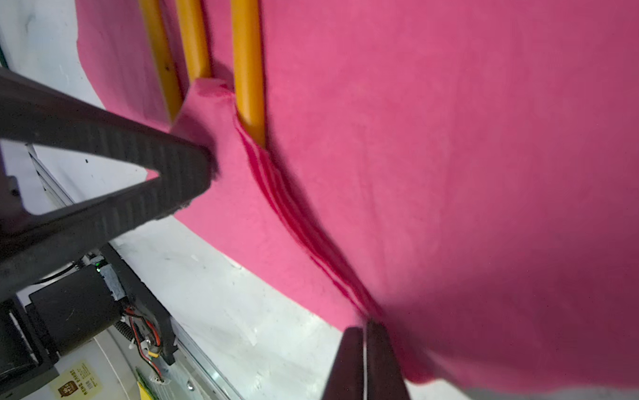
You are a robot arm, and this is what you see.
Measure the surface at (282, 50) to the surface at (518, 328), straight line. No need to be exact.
Approximately 8 centimetres.

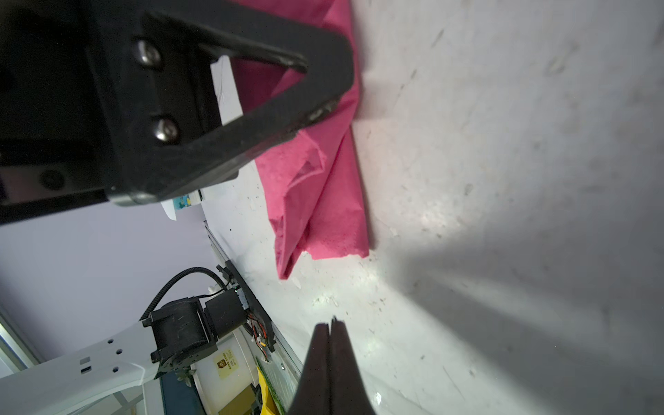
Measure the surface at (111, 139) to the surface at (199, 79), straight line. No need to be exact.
Approximately 4 centimetres.

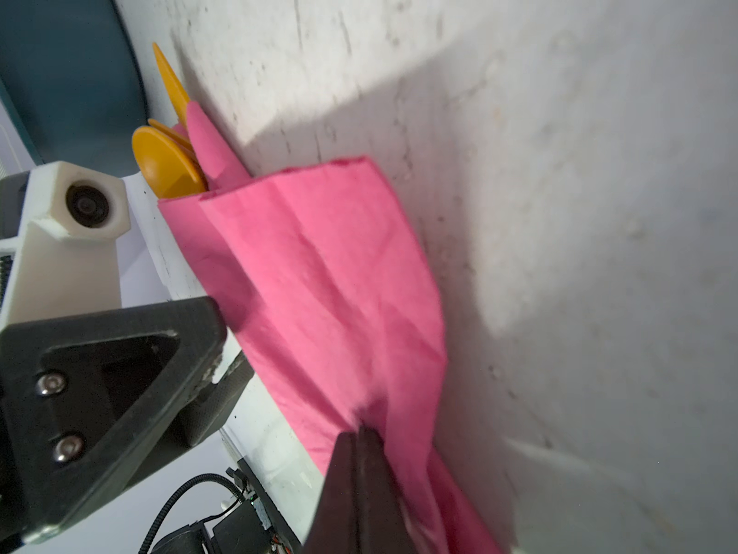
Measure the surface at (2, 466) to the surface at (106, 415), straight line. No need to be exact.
Approximately 3 centimetres.

